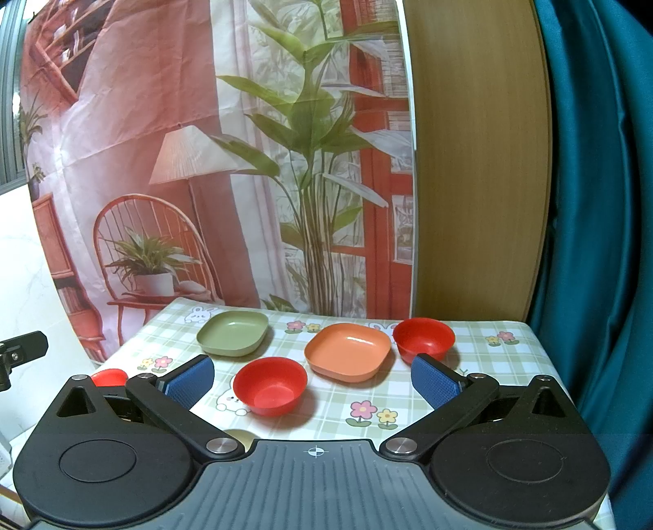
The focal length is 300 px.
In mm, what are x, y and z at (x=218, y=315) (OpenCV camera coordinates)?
(-220, 65, 688)

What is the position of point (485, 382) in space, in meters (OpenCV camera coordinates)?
(0.054, 0.030, 0.082)

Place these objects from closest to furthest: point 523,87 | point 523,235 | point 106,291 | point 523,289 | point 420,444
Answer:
point 420,444, point 523,87, point 523,235, point 523,289, point 106,291

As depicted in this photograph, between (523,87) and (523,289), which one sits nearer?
(523,87)

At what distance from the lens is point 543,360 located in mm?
478

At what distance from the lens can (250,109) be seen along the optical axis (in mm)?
548

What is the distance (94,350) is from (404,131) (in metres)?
1.282

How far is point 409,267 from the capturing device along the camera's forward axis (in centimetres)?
65.1

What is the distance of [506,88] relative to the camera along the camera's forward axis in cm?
43.2

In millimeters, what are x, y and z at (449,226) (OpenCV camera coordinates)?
(292, -131, 611)

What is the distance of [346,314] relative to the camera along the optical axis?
29.80 inches

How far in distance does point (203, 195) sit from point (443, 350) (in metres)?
0.603

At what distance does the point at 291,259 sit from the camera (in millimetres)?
722

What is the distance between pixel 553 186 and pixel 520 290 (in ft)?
0.828

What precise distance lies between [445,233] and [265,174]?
40.8 cm

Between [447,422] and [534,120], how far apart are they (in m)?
0.663

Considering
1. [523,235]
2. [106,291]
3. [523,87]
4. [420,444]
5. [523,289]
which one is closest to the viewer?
[420,444]

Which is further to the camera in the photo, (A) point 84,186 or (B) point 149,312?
(B) point 149,312

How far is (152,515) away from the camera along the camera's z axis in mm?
35

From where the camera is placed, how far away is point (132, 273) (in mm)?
825

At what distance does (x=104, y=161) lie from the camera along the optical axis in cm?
63.2

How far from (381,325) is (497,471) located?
633mm
